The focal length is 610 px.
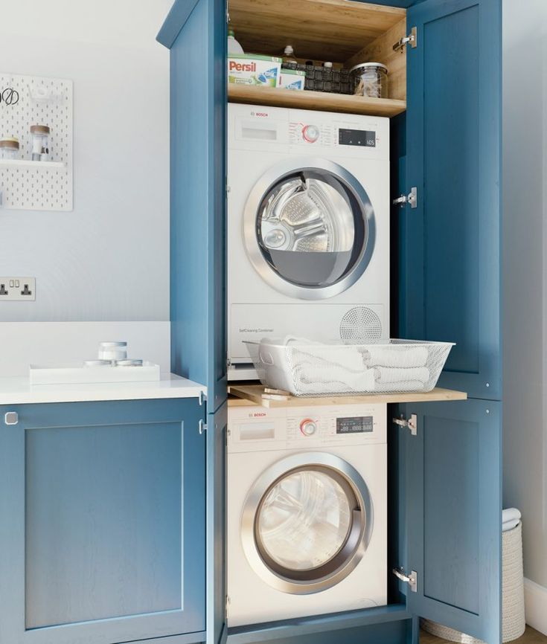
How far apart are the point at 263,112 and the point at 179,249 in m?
0.57

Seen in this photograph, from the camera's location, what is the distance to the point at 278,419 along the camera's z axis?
203 cm

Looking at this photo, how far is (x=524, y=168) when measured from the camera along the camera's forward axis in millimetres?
2398

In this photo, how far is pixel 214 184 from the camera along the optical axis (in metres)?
1.76

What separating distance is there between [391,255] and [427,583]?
119 cm

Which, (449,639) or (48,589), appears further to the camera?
(449,639)

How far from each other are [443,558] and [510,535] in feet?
1.08

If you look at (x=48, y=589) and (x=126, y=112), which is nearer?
(x=48, y=589)

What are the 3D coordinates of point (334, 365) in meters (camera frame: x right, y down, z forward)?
(0.18, 0.13, 1.79)

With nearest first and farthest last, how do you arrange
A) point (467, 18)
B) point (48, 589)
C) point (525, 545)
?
point (48, 589) < point (467, 18) < point (525, 545)

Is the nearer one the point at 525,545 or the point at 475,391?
the point at 475,391

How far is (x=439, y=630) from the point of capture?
228cm

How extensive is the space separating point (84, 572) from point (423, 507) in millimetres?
1156

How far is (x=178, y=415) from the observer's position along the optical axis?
181 centimetres

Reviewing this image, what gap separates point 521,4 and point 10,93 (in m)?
2.04

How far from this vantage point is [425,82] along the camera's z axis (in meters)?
2.15

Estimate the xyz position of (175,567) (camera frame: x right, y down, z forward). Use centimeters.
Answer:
(-29, 73, 181)

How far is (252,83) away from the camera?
2.10 meters

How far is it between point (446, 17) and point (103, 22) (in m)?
1.34

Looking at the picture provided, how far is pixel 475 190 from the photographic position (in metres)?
2.00

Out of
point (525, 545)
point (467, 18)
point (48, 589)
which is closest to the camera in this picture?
point (48, 589)

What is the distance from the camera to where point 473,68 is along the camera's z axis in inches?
78.9

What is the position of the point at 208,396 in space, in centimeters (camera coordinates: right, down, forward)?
(-19, 22, 178)
